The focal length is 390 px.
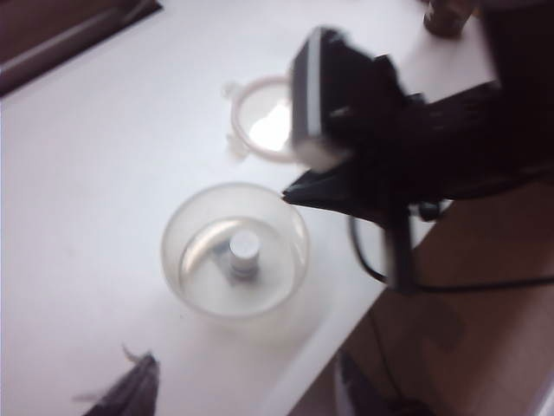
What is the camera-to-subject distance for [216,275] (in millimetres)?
464

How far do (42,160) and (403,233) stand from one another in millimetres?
485

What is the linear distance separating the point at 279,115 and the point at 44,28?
39.9 centimetres

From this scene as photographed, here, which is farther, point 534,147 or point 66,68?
point 66,68

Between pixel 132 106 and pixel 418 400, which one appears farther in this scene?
pixel 418 400

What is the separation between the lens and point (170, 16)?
26.09 inches

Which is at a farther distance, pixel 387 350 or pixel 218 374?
pixel 387 350

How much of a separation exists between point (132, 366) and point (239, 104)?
1.233 feet

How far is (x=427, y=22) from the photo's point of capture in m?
0.70

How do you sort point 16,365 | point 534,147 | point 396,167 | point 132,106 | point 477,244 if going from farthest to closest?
point 477,244 → point 132,106 → point 16,365 → point 396,167 → point 534,147

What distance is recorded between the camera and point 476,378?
1164 mm

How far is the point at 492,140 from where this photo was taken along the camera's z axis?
0.20 metres

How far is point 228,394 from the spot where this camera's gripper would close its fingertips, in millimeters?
353

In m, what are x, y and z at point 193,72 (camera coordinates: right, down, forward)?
(-0.141, -0.211, 0.609)

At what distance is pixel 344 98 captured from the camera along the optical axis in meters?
0.18

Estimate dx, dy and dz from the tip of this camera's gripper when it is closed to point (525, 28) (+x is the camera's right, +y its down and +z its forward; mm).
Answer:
(102, -107, 56)

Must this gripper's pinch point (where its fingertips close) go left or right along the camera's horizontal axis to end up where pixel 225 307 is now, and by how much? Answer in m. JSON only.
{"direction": "left", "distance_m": 0.058}

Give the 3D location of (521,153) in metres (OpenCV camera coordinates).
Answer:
(0.121, -0.028, 0.202)

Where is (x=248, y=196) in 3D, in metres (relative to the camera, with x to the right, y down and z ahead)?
(-0.044, -0.015, 0.470)

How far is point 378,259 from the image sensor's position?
19.41 inches

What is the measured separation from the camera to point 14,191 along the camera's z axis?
0.49 metres

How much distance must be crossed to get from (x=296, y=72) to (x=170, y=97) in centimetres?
44.2

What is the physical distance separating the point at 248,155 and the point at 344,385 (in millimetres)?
481

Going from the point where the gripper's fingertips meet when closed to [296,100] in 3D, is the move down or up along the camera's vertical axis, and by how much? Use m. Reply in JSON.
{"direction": "up", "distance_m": 0.090}

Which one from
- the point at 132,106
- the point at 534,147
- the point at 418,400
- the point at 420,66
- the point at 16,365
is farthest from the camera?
the point at 418,400

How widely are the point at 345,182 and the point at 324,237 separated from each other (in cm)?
26.5

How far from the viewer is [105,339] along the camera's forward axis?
0.42 metres
